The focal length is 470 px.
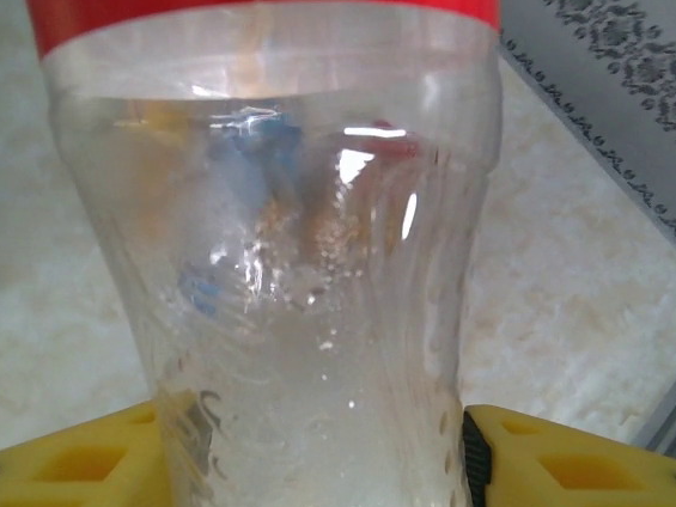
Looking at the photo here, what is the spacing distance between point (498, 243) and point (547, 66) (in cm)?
30.4

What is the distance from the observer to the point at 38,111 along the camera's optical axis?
410mm

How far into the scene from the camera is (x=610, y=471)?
0.068m

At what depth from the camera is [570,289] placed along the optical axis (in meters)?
0.492

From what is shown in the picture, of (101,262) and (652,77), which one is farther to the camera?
(652,77)

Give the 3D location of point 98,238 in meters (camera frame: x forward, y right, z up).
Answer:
(0.386, -0.199, 0.012)

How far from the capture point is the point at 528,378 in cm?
44.4

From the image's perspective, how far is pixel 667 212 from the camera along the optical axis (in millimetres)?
613

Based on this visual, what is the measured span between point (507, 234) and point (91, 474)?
0.479 m

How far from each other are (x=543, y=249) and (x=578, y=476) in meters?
0.468

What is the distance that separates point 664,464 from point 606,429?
454mm

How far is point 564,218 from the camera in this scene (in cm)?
52.4

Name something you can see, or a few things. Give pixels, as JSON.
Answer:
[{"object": "bottle", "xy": [280, 258]}]

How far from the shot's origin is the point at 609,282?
1.670 ft

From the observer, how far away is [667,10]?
501 mm

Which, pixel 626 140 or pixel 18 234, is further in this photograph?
pixel 626 140

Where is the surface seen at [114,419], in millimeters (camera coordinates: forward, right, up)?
(80, -38, -28)

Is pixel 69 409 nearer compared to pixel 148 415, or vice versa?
pixel 148 415
